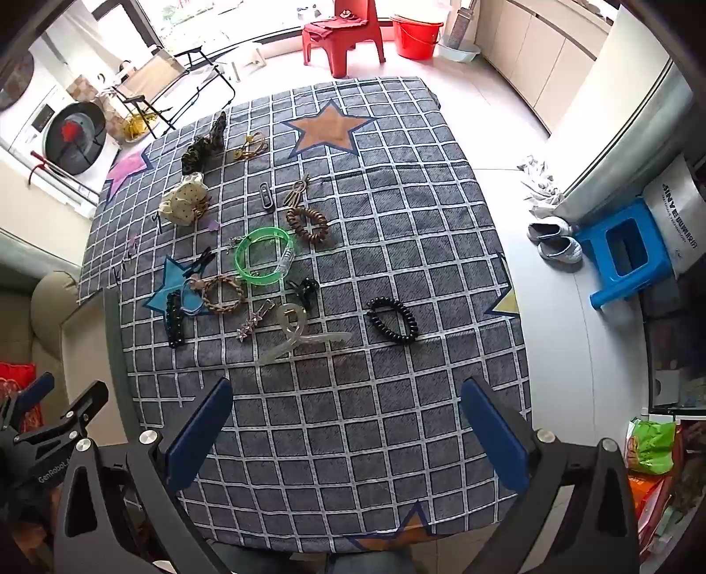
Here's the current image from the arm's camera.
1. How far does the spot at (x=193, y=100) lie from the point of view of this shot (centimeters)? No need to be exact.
roughly 124 centimeters
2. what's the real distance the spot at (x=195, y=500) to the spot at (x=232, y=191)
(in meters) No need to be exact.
roughly 0.46 meters
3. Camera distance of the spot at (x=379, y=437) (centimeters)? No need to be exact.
roughly 27 centimeters
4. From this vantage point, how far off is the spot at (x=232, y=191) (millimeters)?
roughly 360 millimeters
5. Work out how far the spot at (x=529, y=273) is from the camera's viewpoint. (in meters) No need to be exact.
roughly 0.86 meters
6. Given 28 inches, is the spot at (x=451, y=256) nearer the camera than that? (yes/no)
yes
